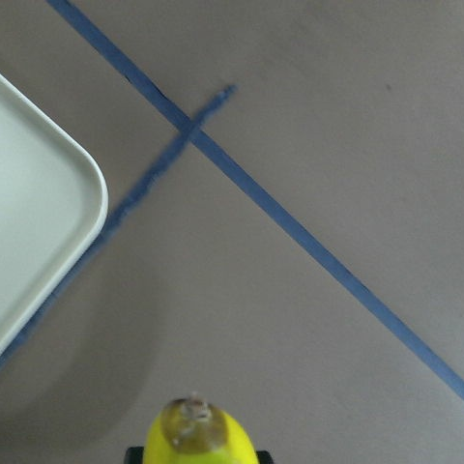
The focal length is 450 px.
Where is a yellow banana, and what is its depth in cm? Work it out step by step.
Position in the image: (181, 420)
Endpoints: (150, 428), (243, 428)
Apparent size = 243 - 150 = 93 px
Actual size: about 4.1 cm
Depth = focal length * actual size / apparent size = 450 * 4.1 / 93 = 19.8 cm
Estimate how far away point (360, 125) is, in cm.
29.6
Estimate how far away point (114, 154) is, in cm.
27.6
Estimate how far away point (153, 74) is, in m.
0.275
